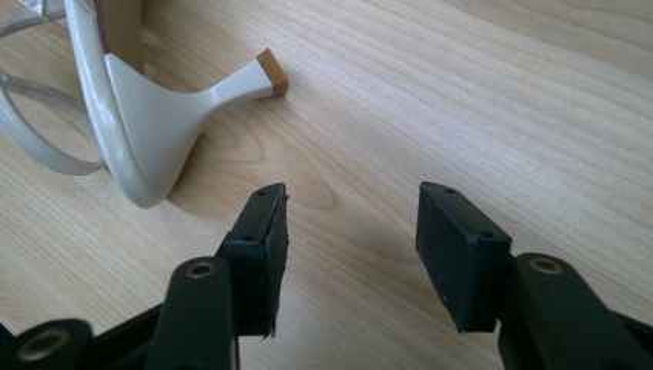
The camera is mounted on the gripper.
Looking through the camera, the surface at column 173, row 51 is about 155mm away.
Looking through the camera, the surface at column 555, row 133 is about 130mm away.
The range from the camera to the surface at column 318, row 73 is 145mm.
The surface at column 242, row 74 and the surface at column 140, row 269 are 89mm apart.
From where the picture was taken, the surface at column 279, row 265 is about 86mm away.
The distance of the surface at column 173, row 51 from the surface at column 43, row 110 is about 67mm.
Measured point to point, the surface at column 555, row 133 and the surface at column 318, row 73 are 99mm apart.
